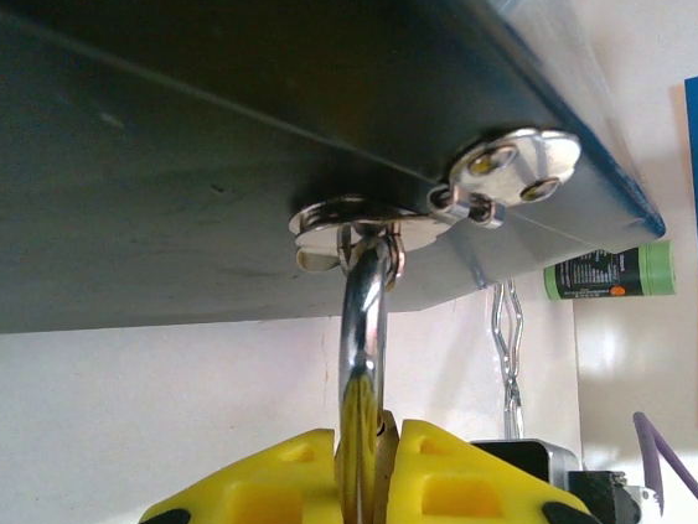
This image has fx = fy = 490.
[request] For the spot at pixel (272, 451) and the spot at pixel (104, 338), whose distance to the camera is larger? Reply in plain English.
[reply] Probably the spot at pixel (104, 338).
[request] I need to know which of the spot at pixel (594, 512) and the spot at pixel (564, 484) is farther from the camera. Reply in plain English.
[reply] I'd go with the spot at pixel (564, 484).
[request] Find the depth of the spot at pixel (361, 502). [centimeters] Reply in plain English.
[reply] Around 7 cm.
